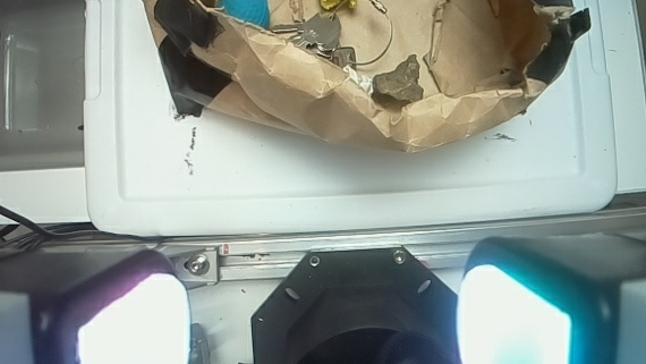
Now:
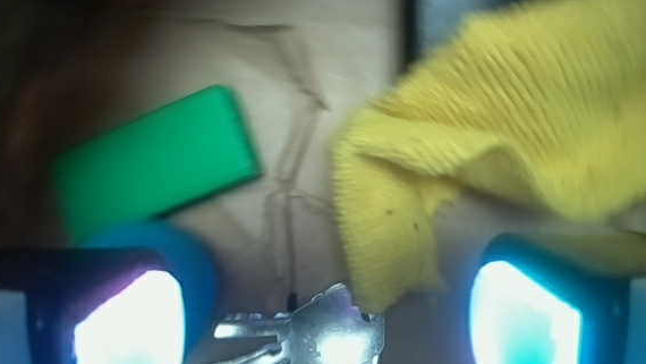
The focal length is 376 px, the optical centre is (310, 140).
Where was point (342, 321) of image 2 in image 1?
[323, 22]
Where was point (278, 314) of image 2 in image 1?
[301, 23]
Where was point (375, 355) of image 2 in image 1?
[343, 31]
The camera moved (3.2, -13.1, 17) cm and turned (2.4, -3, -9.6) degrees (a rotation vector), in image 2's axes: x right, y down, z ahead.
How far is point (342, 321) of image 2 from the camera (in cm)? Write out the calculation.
In image 1: (323, 22)
Lens distortion: small
With the camera's turn undone = (323, 22) rotated by (-2.4, 3, 9.6) degrees = (360, 44)
Shift in y = 44 - 321 = -277 px
Pixels from centre = 44 - 140 = -96 px
Depth = (focal length * move down - pixels from centre * move ahead) / shift = (376 * (-13.1) - (-96) * 17) / (-277) = (-4925.6 - (-1632)) / (-277) = -3293.6 / (-277) = 11.9 cm
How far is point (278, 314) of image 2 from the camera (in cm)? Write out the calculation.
In image 1: (301, 23)
Lens distortion: small
With the camera's turn undone = (301, 23) rotated by (-2.4, 3, 9.6) degrees = (339, 42)
Shift in y = 42 - 314 = -272 px
Pixels from centre = 42 - 140 = -98 px
Depth = (focal length * move down - pixels from centre * move ahead) / shift = (376 * (-13.1) - (-98) * 17) / (-272) = (-4925.6 - (-1666)) / (-272) = -3259.6 / (-272) = 12.0 cm
